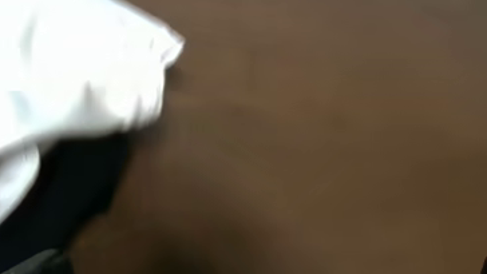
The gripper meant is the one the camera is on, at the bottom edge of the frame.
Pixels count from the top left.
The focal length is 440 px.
### What is the remaining forward travel for the fingers to reach the white garment at (x=7, y=59)? Use meters.
0.124 m

### Is the target, the white garment at (x=7, y=59), left or right of where the fingers are?
left

### Where does the white garment at (x=7, y=59) lie vertically with respect to the gripper's line of approach, according to the wrist camera? Use meters.
up by 0.007 m

